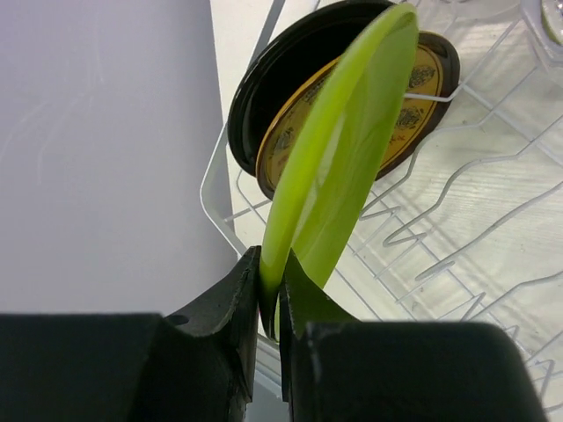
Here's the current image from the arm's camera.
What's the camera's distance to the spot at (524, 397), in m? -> 0.030 m
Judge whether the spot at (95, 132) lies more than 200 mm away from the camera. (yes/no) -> yes
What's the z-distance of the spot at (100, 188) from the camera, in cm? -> 38.5 cm
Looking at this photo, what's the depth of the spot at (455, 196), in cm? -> 27.6 cm
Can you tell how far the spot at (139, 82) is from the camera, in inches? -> 15.5 in
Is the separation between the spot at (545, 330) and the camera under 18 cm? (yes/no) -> no
